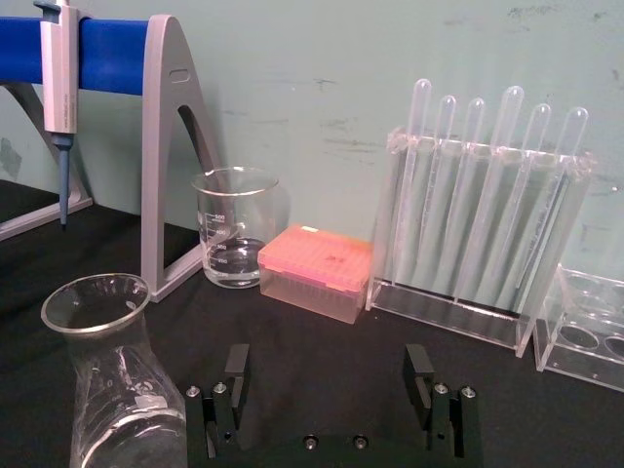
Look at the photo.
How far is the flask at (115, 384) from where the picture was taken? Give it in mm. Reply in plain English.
The depth of the flask at (115, 384) is 183 mm.

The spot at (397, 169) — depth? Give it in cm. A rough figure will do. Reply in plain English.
The spot at (397, 169) appears at a camera distance of 38 cm.

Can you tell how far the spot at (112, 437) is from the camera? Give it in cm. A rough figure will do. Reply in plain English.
From the viewpoint of this photo, the spot at (112, 437) is 19 cm away.

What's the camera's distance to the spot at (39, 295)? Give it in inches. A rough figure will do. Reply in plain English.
From the lens, the spot at (39, 295) is about 16 in away.

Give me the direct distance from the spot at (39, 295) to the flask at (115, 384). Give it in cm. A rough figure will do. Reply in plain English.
Going straight from the spot at (39, 295) to the flask at (115, 384) covers 30 cm.

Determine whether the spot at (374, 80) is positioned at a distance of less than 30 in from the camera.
Yes.

